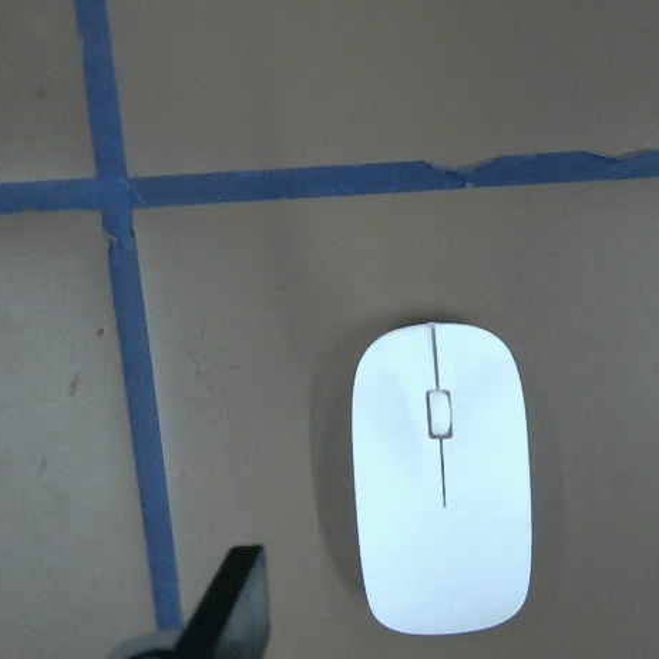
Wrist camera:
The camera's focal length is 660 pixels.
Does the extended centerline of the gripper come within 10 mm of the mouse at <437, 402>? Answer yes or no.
No
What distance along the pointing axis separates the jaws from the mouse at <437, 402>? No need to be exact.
6 cm
